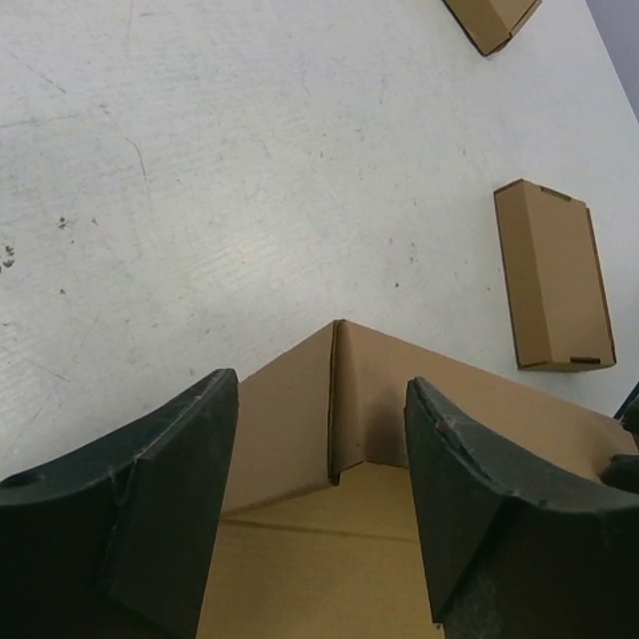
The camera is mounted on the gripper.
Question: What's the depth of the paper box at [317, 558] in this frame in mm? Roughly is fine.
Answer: 242 mm

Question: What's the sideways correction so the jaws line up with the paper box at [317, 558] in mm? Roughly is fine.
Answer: 4 mm to the left

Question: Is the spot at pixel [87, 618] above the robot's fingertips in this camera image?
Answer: no

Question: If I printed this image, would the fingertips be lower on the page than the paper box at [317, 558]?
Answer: no

